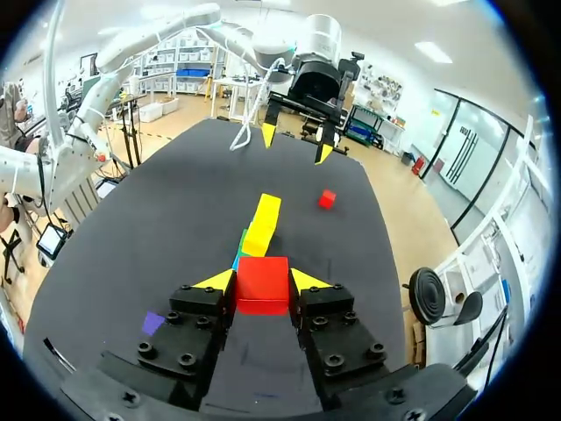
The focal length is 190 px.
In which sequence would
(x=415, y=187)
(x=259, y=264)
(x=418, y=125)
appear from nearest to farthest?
(x=259, y=264) → (x=415, y=187) → (x=418, y=125)

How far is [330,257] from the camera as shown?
326 millimetres

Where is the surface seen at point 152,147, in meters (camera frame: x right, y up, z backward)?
(-1.390, 0.675, -1.835)

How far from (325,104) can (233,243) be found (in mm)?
291

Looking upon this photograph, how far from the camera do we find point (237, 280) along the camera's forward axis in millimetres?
94

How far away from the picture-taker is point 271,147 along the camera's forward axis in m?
0.59

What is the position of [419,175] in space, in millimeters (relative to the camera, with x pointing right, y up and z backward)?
(3587, 669, -3276)

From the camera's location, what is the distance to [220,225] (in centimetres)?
32.7

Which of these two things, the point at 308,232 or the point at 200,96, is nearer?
the point at 308,232

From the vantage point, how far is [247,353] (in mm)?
182

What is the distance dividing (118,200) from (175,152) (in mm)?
226

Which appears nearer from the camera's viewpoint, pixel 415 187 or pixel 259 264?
pixel 259 264

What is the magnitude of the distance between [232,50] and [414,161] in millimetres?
4862

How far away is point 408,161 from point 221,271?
16.083ft

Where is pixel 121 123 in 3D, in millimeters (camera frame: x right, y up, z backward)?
(-2503, 1381, -2193)

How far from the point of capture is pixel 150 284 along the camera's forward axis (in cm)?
21.4

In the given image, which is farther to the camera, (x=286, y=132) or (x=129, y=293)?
(x=286, y=132)

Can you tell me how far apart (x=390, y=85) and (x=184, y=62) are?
4972 millimetres

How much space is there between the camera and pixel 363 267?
12.63 inches

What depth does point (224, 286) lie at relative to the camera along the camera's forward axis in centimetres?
7.8

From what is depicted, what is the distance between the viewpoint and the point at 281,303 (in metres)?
0.09

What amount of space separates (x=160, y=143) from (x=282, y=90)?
291.1cm

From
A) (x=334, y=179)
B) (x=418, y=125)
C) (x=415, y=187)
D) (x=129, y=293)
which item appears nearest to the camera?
(x=129, y=293)
